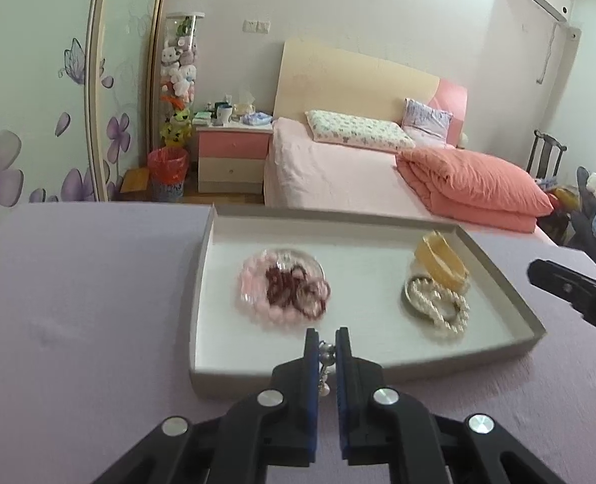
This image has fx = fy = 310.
How far is the tray @ (208, 377) from me, looking through this camera? I need it in metres. Answer in JSON.

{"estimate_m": 0.168}

Please report the distance between the lens and pixel (207, 402). I need it in metres. Answer in JSON.

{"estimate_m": 0.182}

What's the camera depth reading for pixel (408, 422)? I need it in metres. Answer in JSON.

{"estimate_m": 0.057}

What's the distance from my viewpoint to pixel (230, 138)? I need it in metres. Answer in JSON.

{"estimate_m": 1.775}

